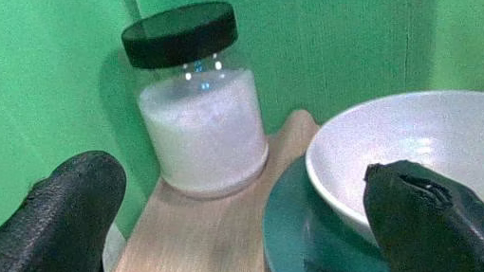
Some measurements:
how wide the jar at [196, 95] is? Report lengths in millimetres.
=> I'd put it at 100 millimetres.
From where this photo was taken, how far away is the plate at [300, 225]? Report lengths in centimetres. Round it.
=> Approximately 26 centimetres.
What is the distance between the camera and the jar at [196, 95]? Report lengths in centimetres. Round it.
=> Depth: 30 centimetres.
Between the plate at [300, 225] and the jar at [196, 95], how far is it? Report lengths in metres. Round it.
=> I get 0.12 metres.
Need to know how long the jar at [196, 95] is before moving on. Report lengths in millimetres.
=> 170 millimetres or so.
